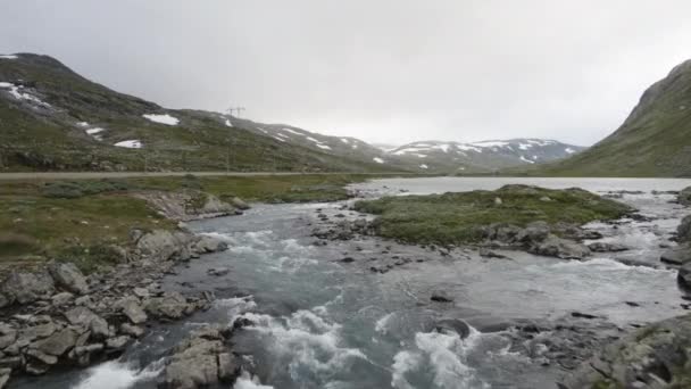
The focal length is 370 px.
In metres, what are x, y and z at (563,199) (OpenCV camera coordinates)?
(36.74, 0.86, 62.09)

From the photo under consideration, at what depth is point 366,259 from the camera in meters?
33.7

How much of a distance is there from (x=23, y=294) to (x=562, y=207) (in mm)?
61894

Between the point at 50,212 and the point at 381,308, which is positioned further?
the point at 50,212

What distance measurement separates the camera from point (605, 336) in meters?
18.2

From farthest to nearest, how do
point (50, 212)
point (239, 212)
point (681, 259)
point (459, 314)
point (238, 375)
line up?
point (239, 212)
point (50, 212)
point (681, 259)
point (459, 314)
point (238, 375)

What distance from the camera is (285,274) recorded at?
95.8 feet

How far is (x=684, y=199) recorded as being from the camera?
234 feet

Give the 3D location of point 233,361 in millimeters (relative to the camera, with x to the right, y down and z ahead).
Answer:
(-4868, 7240, 15992)

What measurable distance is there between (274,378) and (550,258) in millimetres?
27405

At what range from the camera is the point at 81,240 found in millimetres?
30453

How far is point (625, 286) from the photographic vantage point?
2558 cm

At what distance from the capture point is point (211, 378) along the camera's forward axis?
14.8m

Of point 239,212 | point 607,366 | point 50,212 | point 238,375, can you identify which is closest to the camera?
point 607,366

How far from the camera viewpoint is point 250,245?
38875 mm

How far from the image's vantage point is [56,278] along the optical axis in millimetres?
23609

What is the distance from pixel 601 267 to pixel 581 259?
7.60 feet

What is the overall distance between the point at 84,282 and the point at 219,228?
23908 millimetres

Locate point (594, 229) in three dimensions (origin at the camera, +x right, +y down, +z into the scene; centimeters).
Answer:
(2997, 416, 4419)

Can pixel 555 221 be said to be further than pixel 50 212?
Yes

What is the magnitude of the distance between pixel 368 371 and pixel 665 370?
10.5 meters

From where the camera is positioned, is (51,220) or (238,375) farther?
(51,220)

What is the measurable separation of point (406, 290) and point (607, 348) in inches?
520
